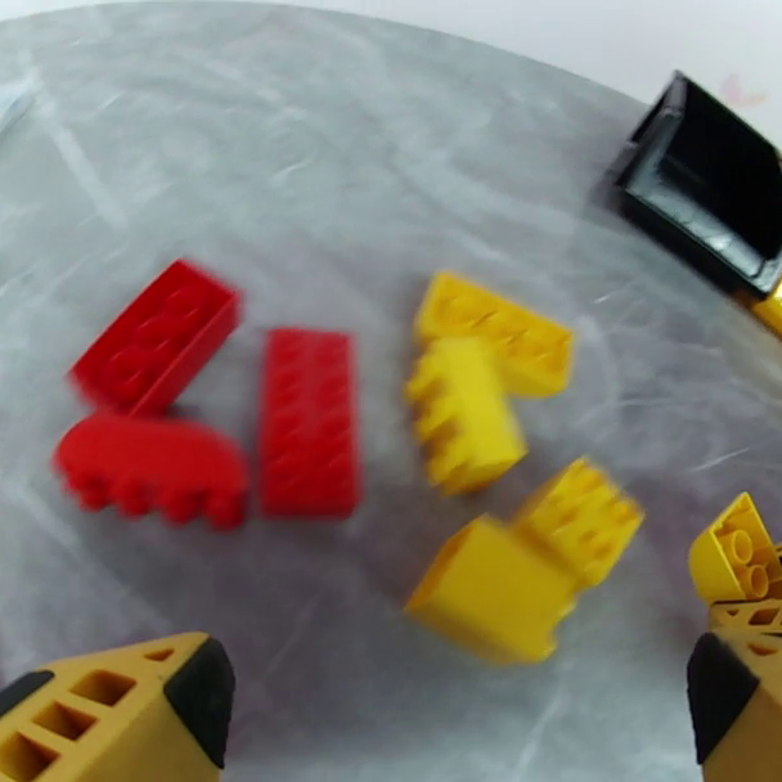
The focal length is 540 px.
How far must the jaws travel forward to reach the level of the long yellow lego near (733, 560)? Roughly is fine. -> ~7cm.
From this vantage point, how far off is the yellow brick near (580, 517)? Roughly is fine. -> ~17cm.
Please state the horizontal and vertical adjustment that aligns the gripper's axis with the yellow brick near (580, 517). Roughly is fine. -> Right: 4cm; down: 3cm.
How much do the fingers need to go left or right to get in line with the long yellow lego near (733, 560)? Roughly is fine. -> Right: 10cm.
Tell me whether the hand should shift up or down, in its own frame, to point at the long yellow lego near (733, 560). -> Down.
